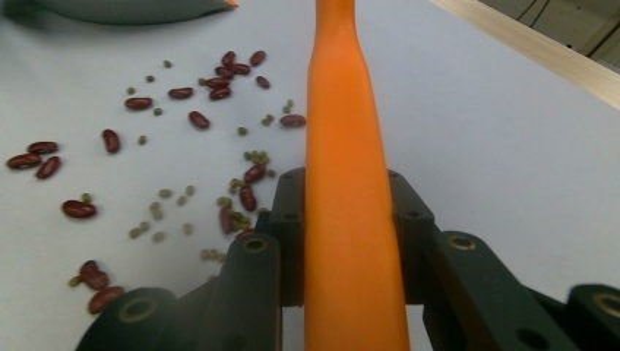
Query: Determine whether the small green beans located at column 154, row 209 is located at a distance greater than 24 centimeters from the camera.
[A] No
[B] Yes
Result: A
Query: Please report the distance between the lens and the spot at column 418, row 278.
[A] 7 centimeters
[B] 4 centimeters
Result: A
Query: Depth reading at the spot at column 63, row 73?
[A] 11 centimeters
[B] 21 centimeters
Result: B
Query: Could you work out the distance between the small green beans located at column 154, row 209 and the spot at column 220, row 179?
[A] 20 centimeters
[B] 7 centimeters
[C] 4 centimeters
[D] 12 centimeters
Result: C
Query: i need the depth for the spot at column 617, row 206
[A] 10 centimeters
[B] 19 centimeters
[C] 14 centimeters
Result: B
